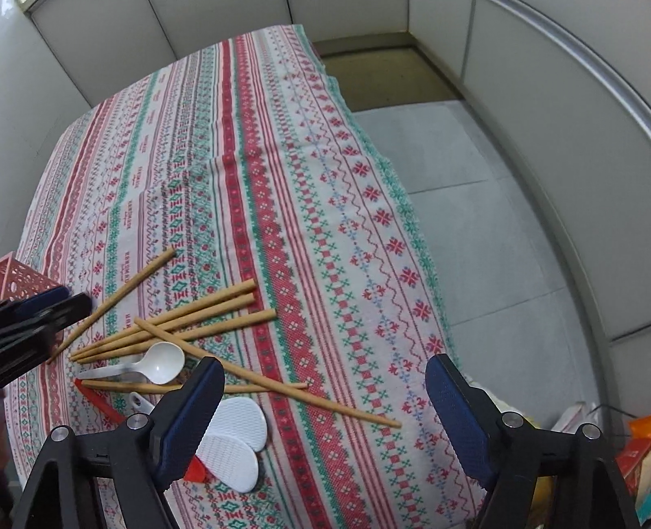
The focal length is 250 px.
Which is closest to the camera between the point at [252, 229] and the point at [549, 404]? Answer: point at [252, 229]
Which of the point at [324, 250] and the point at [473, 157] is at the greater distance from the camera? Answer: point at [473, 157]
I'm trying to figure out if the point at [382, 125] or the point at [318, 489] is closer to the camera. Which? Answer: point at [318, 489]
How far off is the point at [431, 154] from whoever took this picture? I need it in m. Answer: 0.693
